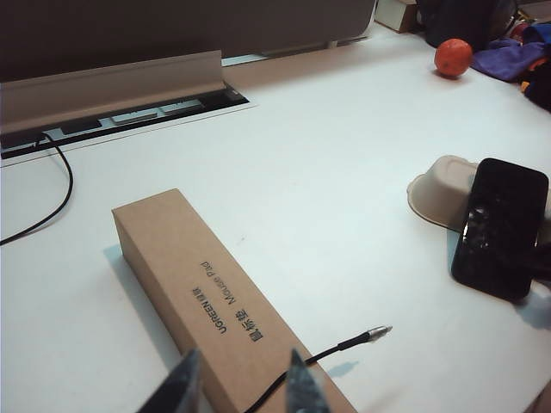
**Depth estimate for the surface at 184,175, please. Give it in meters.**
0.53

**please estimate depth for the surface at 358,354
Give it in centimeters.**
36

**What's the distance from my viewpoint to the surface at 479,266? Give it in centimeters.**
44

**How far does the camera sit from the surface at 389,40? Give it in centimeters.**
105

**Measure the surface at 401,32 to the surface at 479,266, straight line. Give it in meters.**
0.88

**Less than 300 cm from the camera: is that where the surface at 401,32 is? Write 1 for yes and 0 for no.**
1

